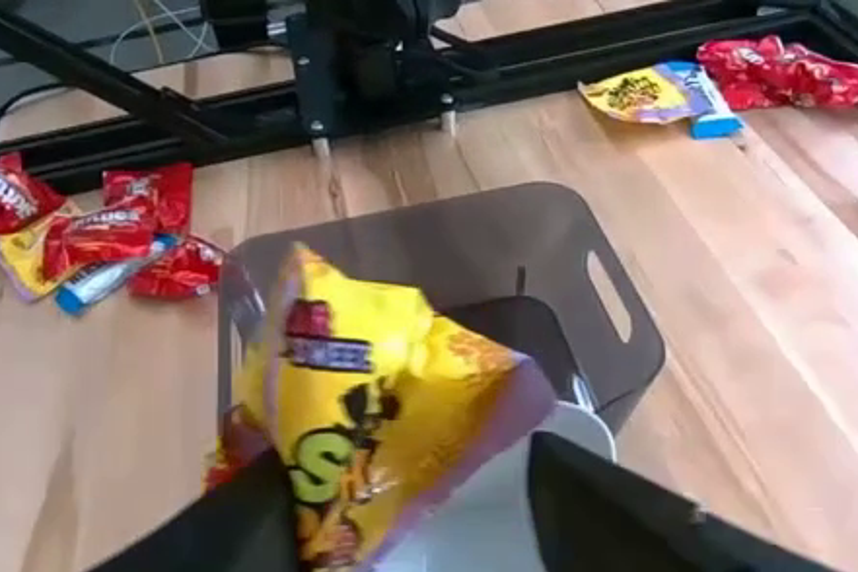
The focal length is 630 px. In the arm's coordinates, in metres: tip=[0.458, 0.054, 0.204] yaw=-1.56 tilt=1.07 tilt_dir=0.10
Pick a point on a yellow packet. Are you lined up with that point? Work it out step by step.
Yellow packet: pixel (366, 423)
Spot straight below the gripper: (429, 456)
Offset right in the picture ≈ -0.008 m
Offset up in the picture ≈ -0.006 m (measured parallel to the ground, though from here the point appears above the landing spot)
Picture right, in the arm's axes = (cos(yaw), sin(yaw)) = (cos(-1.56), sin(-1.56)) = (0.011, -1.000)
Picture up, in the arm's axes = (-sin(yaw), cos(yaw)) = (1.000, 0.011)
Move = offset right × picture right + offset up × picture up = -0.008 × (0.011, -1.000) + (-0.006) × (1.000, 0.011) = (-0.006, 0.008) m
Target = tip + move = (0.458, 0.054) + (-0.006, 0.008) = (0.452, 0.062) m
Length of the move = √((-0.006)² + 0.008²) = 0.010 m
Lined up (within 0.02 m)? 0.010 < 0.02, so yes
